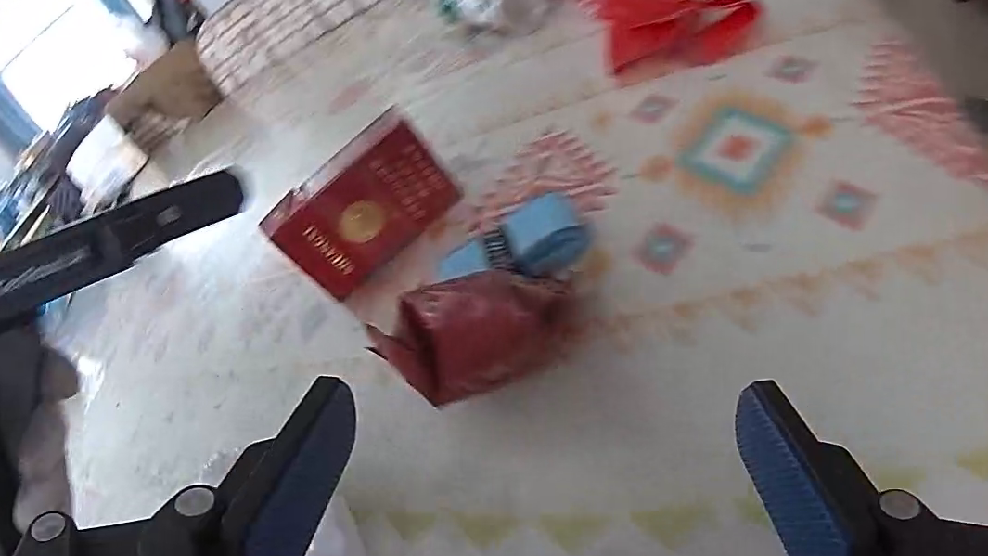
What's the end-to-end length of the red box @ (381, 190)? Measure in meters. It measures roughly 0.086 meters.
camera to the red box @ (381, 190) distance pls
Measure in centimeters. Close to 26.6 centimeters.
